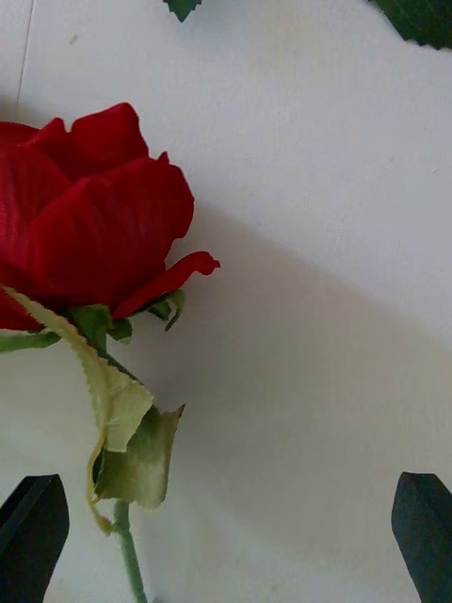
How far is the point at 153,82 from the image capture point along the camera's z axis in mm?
158

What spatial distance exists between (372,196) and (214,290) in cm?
8.0

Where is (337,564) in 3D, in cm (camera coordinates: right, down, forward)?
(5.2, 11.7, 16.3)

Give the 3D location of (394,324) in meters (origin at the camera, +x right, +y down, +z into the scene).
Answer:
(0.075, 0.010, 0.161)

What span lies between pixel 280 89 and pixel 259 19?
3.1 centimetres

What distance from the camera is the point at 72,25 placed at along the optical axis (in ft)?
0.52

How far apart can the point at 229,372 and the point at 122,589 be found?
0.11 m

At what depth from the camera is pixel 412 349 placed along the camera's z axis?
0.16 m

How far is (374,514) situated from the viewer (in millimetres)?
163

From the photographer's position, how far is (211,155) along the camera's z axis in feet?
0.52

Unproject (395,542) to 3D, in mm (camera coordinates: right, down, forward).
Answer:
(77, 107, 163)

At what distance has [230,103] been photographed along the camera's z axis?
0.16 meters

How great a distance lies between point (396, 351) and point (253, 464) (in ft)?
0.26

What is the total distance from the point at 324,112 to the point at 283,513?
0.18 metres

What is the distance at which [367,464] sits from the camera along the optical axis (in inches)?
6.39

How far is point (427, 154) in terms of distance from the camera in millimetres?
160

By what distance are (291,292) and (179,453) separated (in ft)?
0.28

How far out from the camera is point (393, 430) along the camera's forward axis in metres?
0.16
